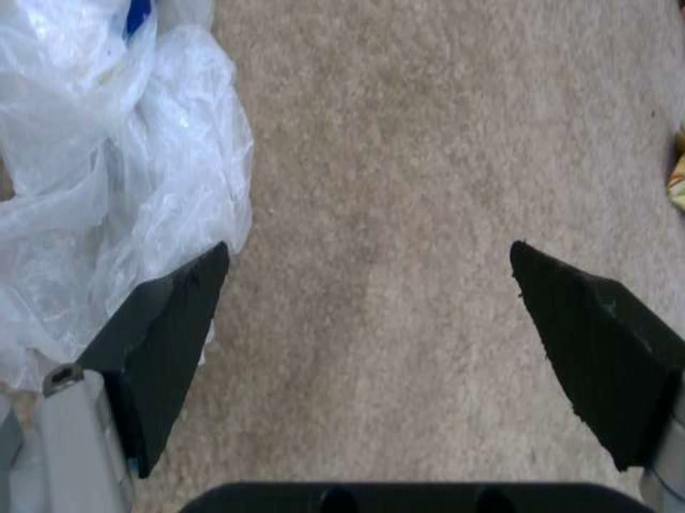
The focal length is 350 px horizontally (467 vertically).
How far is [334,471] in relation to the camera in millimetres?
138

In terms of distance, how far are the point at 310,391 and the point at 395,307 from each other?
4.9 centimetres

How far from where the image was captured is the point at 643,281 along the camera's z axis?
294 mm

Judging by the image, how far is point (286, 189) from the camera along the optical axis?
13.7cm

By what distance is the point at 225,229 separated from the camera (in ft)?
0.397

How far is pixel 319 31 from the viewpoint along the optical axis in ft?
0.485

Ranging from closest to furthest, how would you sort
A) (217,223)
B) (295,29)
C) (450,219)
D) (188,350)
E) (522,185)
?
1. (188,350)
2. (217,223)
3. (295,29)
4. (450,219)
5. (522,185)

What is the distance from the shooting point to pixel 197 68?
0.117 meters

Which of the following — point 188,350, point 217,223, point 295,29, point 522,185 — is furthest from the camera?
point 522,185

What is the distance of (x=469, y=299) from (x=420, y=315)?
3.5 centimetres

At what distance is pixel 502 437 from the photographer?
18.9 centimetres

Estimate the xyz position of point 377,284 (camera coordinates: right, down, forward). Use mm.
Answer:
(15, 10, 154)

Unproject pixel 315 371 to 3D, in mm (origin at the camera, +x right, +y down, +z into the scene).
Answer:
(-11, 34, 136)

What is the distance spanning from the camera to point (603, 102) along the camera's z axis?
279 mm

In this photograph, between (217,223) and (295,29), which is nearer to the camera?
(217,223)

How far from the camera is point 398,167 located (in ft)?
0.542

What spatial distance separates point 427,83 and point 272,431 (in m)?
0.144

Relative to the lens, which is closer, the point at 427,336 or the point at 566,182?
the point at 427,336

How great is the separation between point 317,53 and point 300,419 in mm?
113

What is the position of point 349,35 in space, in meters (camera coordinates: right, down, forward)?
(0.003, -0.075, 0.156)

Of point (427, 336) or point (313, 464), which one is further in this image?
point (427, 336)

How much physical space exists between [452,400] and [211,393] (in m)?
0.115

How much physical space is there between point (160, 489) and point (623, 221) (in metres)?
0.346
